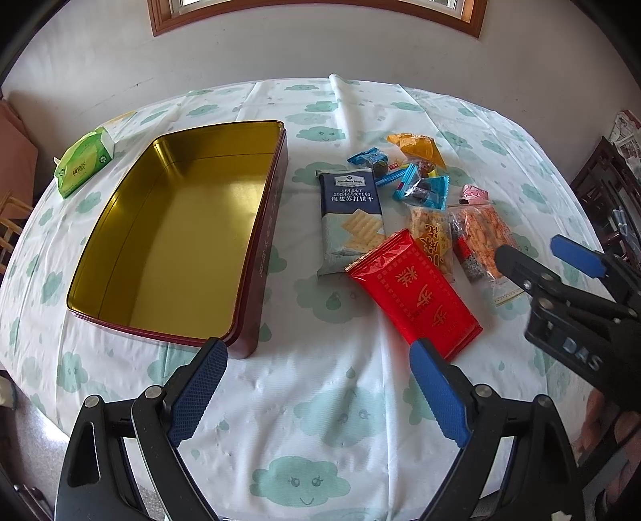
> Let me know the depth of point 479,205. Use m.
0.196m.
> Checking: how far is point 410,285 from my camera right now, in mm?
172mm.
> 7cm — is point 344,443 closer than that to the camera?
No.
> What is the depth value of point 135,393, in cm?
14.4cm.
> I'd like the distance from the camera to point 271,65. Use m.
0.823m.
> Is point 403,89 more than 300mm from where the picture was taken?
Yes.
